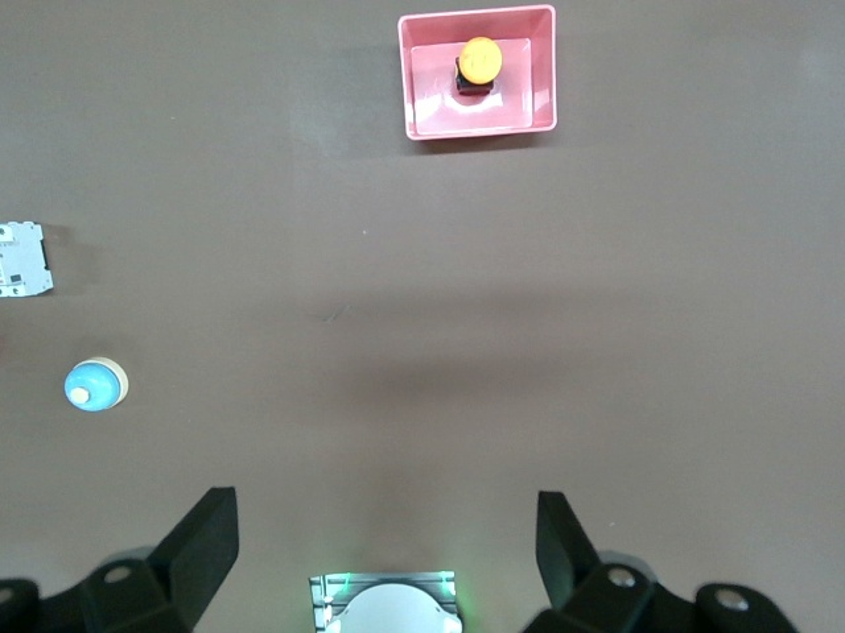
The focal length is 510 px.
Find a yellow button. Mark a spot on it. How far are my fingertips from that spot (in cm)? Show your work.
Where the fingertips would meet: at (392, 504), depth: about 16.4 cm
Yellow button: at (479, 62), depth: about 46.2 cm
Ahead = object depth - fingertip depth = 46.2 - 16.4 = 29.8 cm
Right of the fingertips: about 6.0 cm
Down from the fingertips: about -29.3 cm
Distance = sqrt(ahead^2 + right^2 + down^2) = sqrt(29.8^2 + 6.0^2 + (-29.3)^2) = 42.2 cm
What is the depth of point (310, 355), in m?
0.615
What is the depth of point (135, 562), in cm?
11.0
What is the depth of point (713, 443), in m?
0.644
